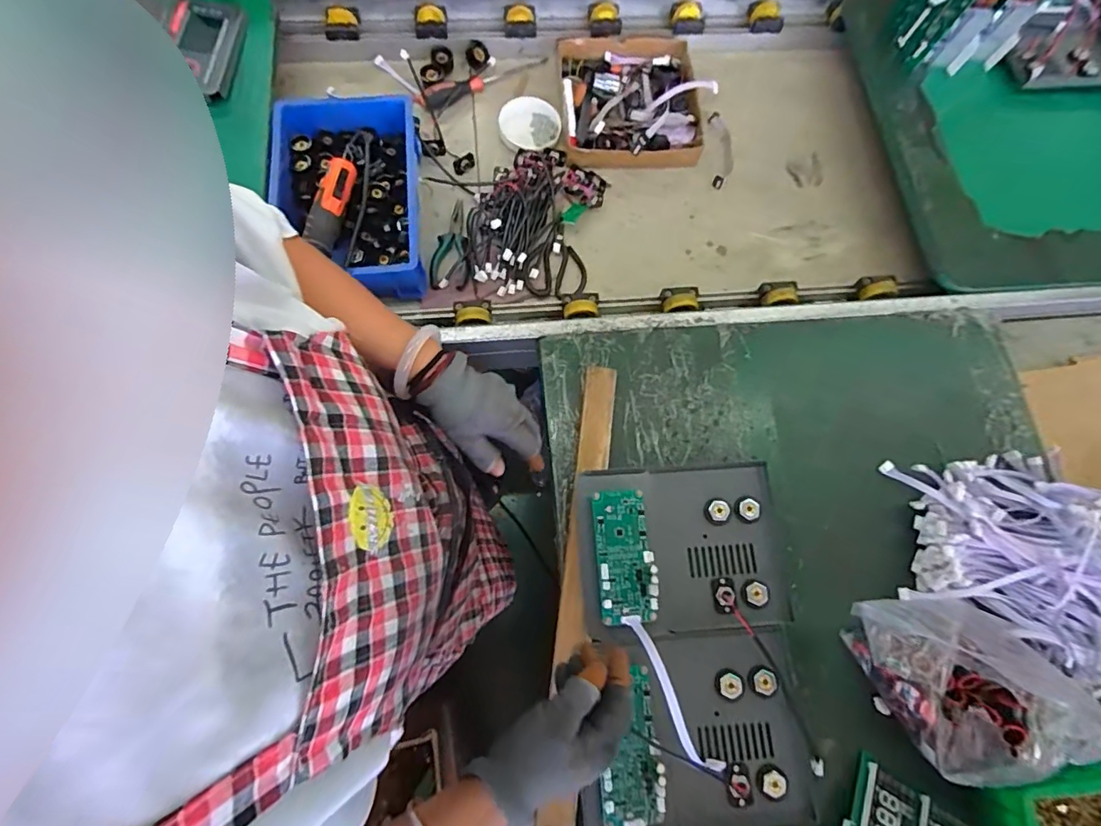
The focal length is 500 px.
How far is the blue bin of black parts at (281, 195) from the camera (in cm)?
73.3
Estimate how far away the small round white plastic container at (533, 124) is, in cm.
83.7
